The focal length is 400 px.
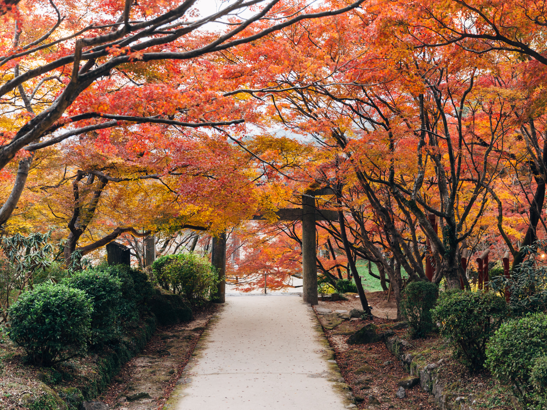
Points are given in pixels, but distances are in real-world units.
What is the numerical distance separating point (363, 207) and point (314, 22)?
6827 mm

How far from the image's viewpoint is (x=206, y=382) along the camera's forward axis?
538 centimetres

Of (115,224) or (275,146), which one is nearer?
(275,146)

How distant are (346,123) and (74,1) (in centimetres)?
492

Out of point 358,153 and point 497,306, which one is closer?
point 497,306

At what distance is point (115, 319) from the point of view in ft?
19.9

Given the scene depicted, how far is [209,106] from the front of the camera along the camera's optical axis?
178 inches

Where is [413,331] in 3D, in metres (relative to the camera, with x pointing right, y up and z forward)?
(2.29, -2.07, 6.53)

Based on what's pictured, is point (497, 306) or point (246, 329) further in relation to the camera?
point (246, 329)

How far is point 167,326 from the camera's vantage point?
881cm

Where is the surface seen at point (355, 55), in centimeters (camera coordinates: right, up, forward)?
(129, 234, 625)

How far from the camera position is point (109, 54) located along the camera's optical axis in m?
3.78

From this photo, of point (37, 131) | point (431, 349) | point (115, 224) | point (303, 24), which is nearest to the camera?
point (37, 131)

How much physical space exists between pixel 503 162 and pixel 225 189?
18.5 feet

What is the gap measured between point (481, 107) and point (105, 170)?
751cm

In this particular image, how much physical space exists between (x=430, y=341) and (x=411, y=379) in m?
1.13

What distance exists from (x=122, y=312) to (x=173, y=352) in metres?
1.19

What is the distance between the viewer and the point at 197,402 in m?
4.64

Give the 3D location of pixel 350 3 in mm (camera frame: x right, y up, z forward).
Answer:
(1113, 2931, 5788)

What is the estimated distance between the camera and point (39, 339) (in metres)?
4.36

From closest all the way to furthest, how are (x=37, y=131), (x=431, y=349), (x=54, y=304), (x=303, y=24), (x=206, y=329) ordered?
(x=37, y=131) < (x=54, y=304) < (x=431, y=349) < (x=303, y=24) < (x=206, y=329)

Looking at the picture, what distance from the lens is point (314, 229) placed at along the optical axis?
1216cm

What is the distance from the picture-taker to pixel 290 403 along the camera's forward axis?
4635mm
